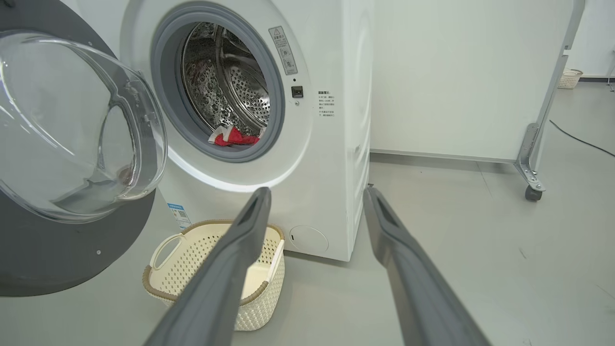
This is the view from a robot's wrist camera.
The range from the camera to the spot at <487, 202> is 81.2 cm.
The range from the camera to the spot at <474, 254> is 63.4 cm.
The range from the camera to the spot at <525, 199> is 80.3 cm.
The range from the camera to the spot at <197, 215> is 71.6 cm.
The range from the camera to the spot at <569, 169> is 92.8 cm.
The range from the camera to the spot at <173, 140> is 60.4 cm.
